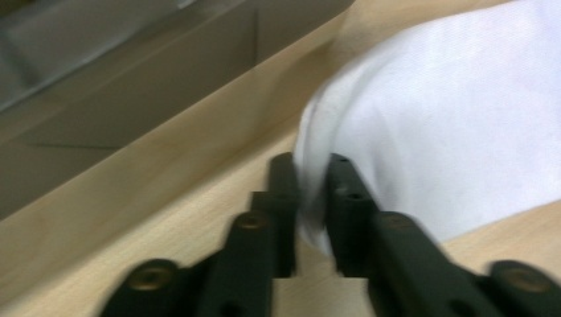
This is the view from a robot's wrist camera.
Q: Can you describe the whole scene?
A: A black two-fingered gripper reaches in from the bottom of the view and meets the folded edge of a white cloth. The cloth lies on a pale wood-toned surface, and a greyish object with straight edges fills the upper left. The picture is somewhat blurry.
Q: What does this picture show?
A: A black gripper is closing on the edge of a piece of white cloth lying on a light wooden surface.
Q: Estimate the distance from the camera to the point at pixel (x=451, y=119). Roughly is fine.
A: 0.10 meters.
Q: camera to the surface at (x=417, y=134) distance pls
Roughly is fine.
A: 0.10 meters.
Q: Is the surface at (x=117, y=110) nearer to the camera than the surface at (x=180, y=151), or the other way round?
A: The surface at (x=117, y=110).
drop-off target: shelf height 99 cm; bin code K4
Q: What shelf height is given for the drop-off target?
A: 99 cm
